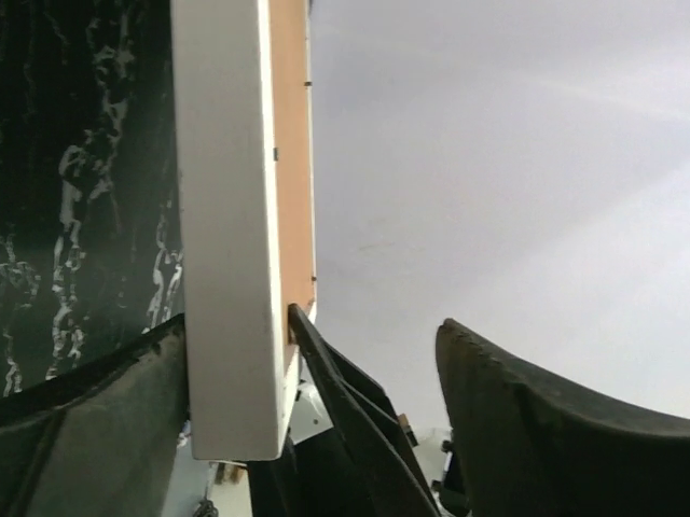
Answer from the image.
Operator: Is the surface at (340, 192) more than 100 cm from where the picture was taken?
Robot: No.
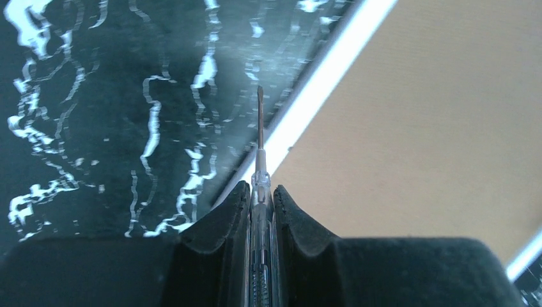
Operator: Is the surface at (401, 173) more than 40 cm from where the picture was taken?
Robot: No.
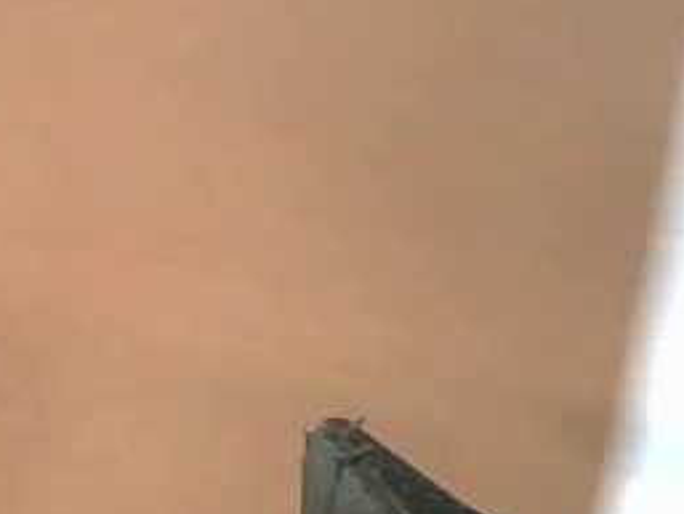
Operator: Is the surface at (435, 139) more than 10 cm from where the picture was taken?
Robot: Yes.
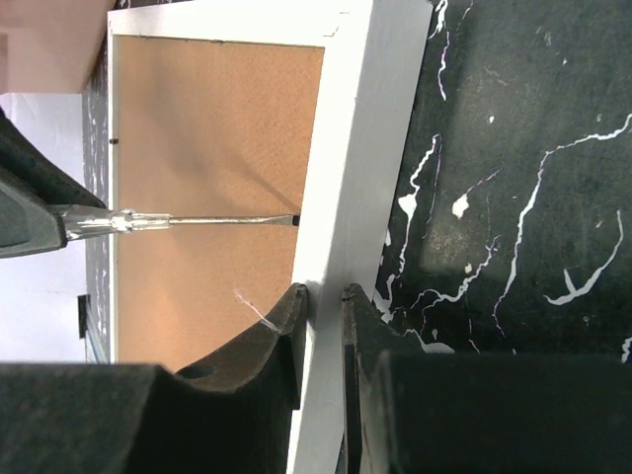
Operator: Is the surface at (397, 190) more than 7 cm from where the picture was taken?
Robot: Yes.
